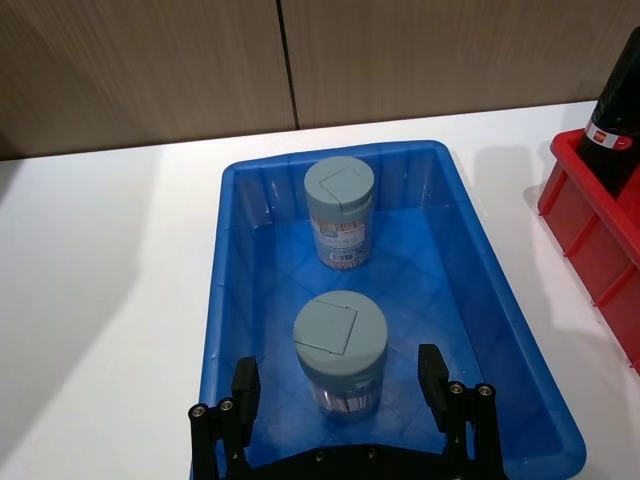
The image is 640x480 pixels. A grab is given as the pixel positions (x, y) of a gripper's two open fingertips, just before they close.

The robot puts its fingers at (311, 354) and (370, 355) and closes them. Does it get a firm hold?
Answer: No

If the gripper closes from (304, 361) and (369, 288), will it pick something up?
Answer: No

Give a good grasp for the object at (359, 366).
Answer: [[279, 357], [402, 351]]

